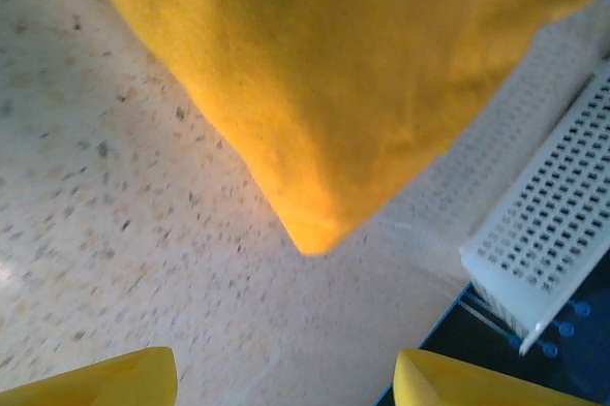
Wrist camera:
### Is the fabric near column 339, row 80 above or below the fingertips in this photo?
Above

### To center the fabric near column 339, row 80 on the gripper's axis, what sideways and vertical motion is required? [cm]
1.6 cm to the right, 5.6 cm up

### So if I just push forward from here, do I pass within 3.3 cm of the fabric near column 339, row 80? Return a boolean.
False

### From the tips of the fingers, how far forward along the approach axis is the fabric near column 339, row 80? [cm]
6.0 cm

